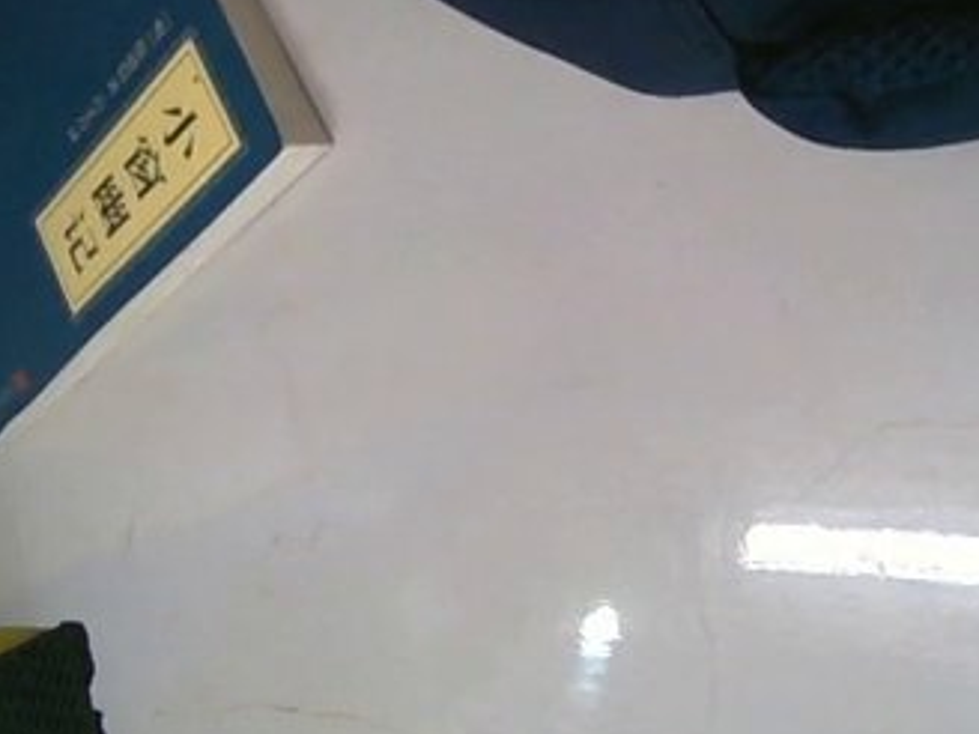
If you stood in front of the camera looking at it, would the book be on your right?
yes
From the wrist camera's view, if the gripper slides right, is it moving toward or away from the book?
away from
